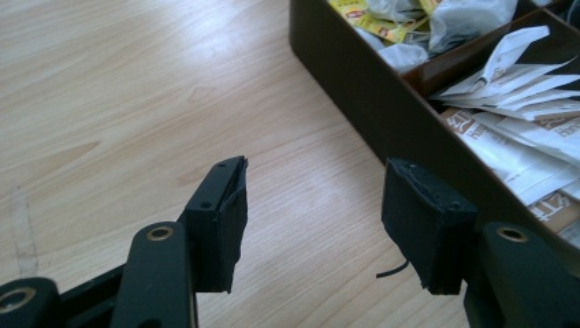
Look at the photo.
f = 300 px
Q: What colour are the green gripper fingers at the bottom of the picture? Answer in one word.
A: Black
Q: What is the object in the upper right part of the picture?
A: It is a dark brown box with compartments holding packets.
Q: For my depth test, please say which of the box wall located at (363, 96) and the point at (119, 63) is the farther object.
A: The point at (119, 63)
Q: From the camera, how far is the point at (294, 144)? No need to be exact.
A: 197 millimeters
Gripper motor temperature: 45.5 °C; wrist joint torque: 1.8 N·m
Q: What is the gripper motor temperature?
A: The gripper motor temperature is 45.5 °C.
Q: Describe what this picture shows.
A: A black two-fingered gripper is held open over a light wood-grain surface, next to a dark brown divided box filled with paper and plastic packets.
